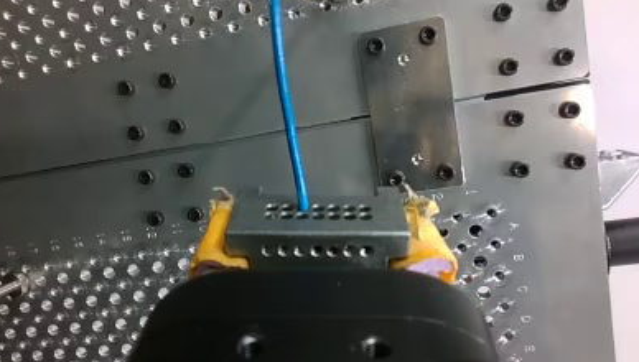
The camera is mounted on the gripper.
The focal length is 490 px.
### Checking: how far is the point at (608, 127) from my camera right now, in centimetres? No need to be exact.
32

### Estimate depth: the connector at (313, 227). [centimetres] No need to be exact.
12

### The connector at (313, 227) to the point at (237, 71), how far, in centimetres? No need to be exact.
23

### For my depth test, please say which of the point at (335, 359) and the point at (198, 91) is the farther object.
point at (198, 91)

